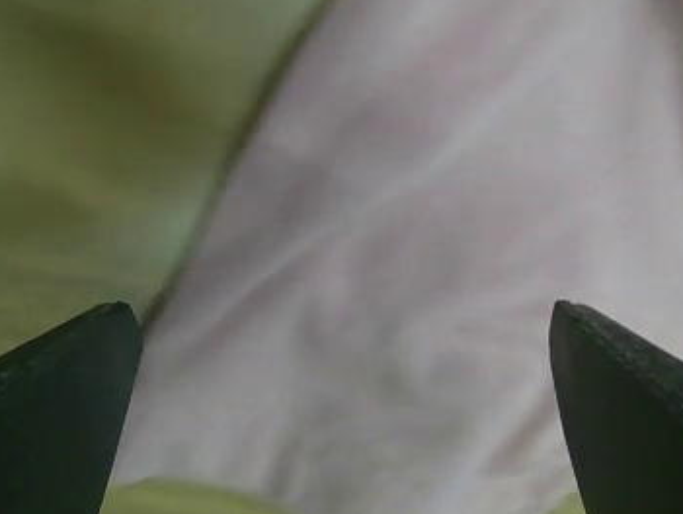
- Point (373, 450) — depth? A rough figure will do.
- Around 230 millimeters.
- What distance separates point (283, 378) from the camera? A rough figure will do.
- Around 208 millimeters.
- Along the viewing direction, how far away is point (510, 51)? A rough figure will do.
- Around 187 millimeters.
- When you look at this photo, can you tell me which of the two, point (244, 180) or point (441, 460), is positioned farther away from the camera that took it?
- Point (441, 460).
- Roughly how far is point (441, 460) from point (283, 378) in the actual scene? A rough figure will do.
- Around 65 millimeters.
